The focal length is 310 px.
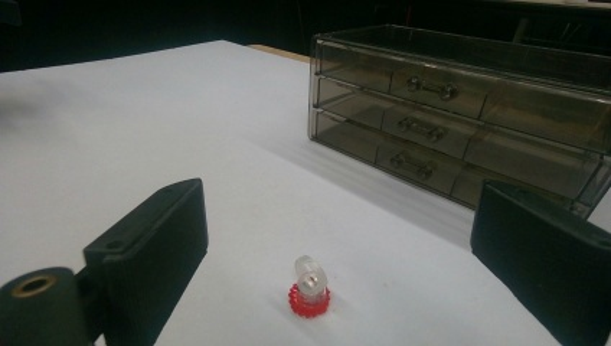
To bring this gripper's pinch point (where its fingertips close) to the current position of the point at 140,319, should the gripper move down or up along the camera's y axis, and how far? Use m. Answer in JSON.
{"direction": "down", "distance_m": 0.023}

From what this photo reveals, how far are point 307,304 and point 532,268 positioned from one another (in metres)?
0.114

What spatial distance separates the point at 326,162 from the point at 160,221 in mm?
232

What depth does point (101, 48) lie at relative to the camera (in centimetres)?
62.2

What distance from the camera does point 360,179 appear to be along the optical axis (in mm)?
273

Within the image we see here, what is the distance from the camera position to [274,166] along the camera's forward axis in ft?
0.940

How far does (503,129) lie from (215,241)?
20.6cm

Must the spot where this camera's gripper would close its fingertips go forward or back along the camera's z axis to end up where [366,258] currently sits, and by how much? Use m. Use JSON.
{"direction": "forward", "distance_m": 0.088}

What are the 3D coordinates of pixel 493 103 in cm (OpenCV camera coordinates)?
(12.5, -4.6, 20.7)

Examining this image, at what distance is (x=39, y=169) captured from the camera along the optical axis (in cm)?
27.2

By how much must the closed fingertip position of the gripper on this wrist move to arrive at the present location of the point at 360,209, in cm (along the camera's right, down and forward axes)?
(3.4, 2.2, 12.8)

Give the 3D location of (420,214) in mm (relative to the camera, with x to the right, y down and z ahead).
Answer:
(87, 31, 238)

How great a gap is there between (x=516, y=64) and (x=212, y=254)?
0.304 m

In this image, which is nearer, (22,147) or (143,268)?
(143,268)

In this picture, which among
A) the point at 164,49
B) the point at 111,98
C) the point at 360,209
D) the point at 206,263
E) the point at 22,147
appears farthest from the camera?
the point at 164,49

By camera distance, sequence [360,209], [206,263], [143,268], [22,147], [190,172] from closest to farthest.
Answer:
1. [143,268]
2. [206,263]
3. [360,209]
4. [190,172]
5. [22,147]

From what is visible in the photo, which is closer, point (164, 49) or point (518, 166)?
point (518, 166)

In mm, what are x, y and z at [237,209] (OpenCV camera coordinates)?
(-51, 28, 235)

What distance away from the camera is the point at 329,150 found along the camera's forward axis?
315 millimetres

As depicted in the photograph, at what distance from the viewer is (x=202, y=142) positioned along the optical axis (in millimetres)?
322

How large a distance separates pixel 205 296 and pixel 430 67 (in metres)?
0.210

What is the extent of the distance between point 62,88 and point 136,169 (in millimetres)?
277

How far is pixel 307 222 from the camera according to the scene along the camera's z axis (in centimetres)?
22.6

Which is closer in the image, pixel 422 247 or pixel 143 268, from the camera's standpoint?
pixel 143 268

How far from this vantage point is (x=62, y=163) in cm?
28.0

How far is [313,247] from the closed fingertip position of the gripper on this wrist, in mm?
104

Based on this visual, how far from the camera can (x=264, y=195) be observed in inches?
9.88
